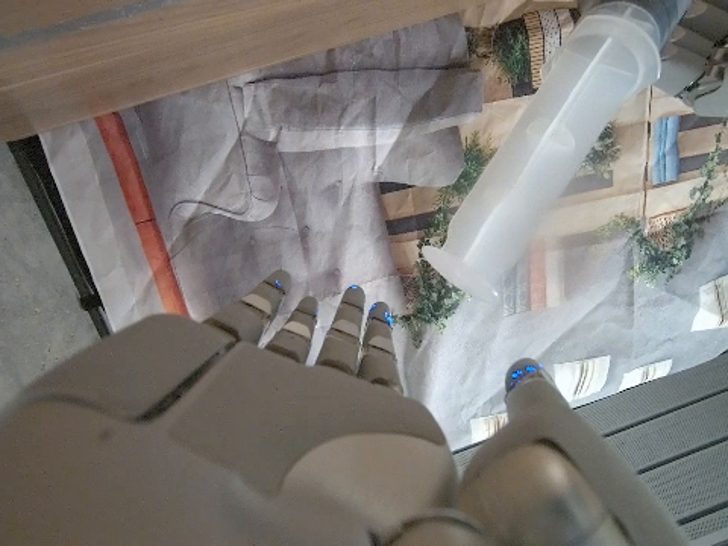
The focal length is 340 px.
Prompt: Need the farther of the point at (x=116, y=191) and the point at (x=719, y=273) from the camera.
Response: point at (x=719, y=273)

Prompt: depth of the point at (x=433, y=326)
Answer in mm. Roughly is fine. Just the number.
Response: 704

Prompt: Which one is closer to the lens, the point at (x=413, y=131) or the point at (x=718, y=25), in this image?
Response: point at (x=718, y=25)

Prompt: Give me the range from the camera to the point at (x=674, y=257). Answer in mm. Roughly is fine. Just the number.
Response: 739

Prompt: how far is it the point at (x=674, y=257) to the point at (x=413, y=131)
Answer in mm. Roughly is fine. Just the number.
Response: 622

